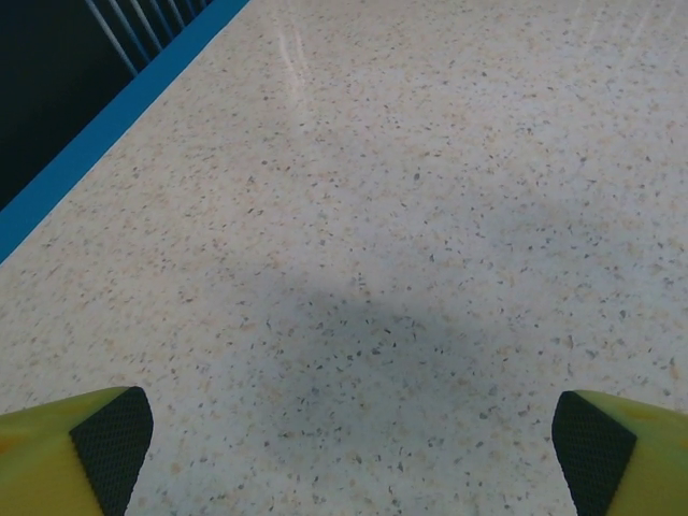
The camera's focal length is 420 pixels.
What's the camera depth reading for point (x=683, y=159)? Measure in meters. The camera is 0.231 meters from point (x=683, y=159).
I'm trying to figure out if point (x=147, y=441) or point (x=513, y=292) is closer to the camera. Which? Point (x=147, y=441) is the nearer one.
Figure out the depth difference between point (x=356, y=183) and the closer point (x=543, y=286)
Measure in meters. Roughly 0.052 meters farther from the camera.
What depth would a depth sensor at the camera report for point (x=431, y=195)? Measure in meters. Point (x=431, y=195) sits about 0.243 meters away.
